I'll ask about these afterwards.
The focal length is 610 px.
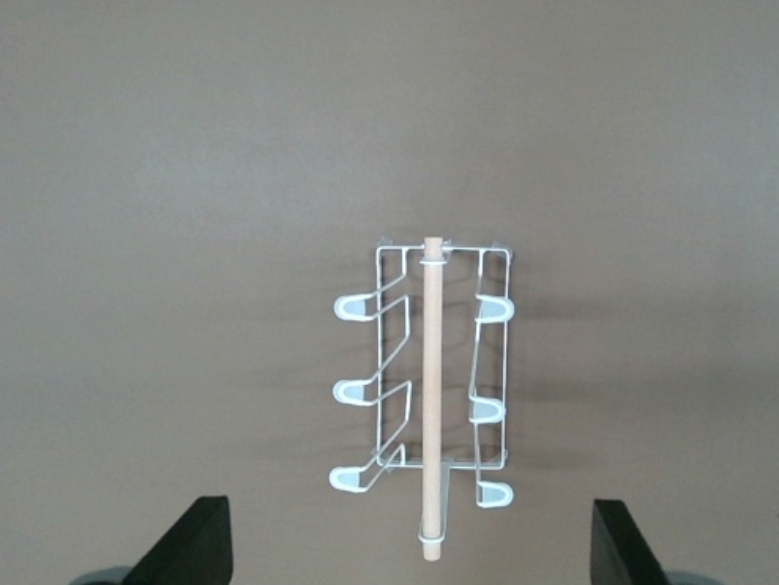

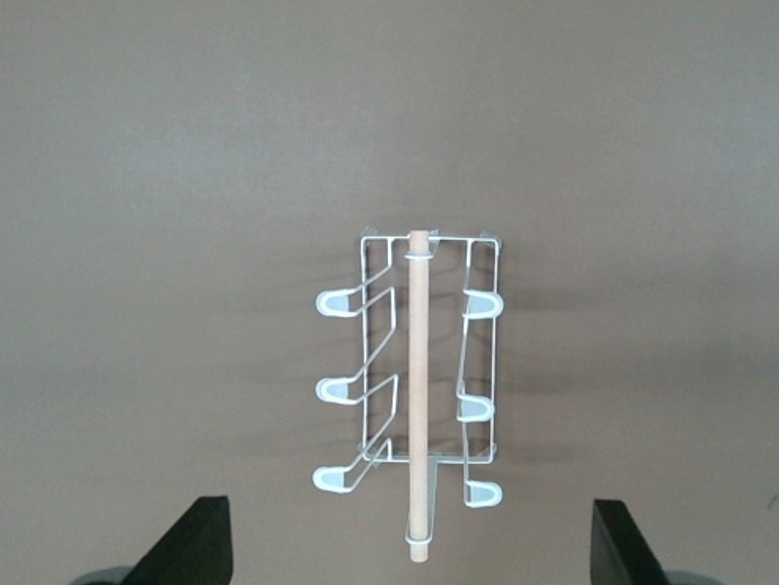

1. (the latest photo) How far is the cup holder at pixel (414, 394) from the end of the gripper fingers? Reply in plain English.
The cup holder at pixel (414, 394) is located 27.6 centimetres from the end effector's fingertips.
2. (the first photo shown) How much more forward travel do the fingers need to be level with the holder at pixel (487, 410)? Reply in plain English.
The approach depth from the fingertips to the holder at pixel (487, 410) is about 30.4 centimetres.
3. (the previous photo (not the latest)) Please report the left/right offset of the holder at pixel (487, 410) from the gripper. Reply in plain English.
The off-center distance of the holder at pixel (487, 410) from the gripper centerline is 3.9 centimetres right.
